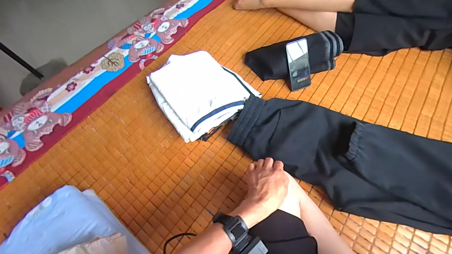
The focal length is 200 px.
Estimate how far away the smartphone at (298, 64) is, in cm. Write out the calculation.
Edge pixels: (296, 40), (301, 89)
Real size parallel to the image plane ≈ 16.7 cm
Size in the image = √((301 − 296)² + (89 − 40)²) = 49 px
Depth = focal length × real size ÷ size in the image = 200 × 16.7 ÷ 49 = 68.2 cm
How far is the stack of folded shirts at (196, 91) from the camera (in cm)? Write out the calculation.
Edge pixels: (172, 125), (239, 75)
Real size parallel to the image plane ≈ 28.2 cm
Size in the image = √((239 − 172)² + (125 − 75)²) = 84 px
Depth = focal length × real size ÷ size in the image = 200 × 28.2 ÷ 84 = 67.1 cm
